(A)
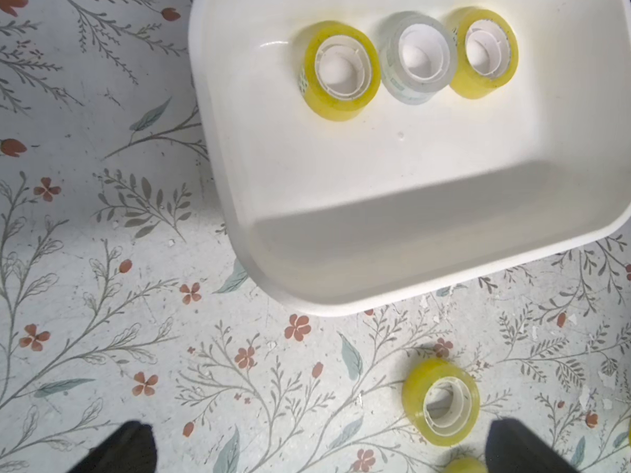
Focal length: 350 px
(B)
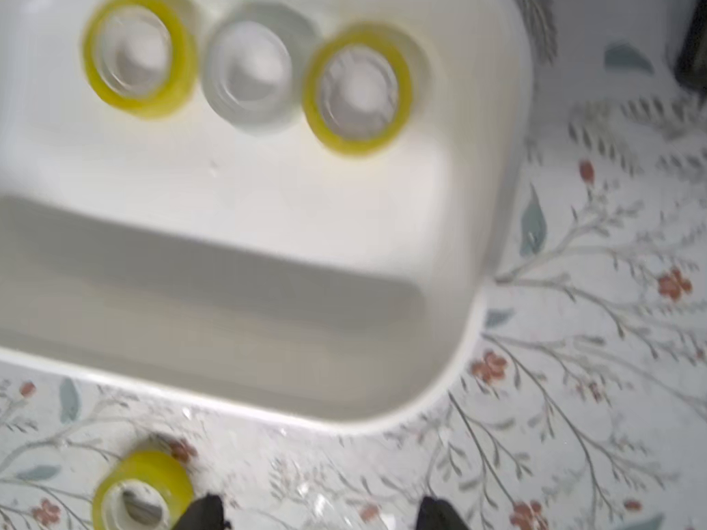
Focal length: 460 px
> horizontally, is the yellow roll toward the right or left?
Left
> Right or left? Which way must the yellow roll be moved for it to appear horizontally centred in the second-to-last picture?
Left
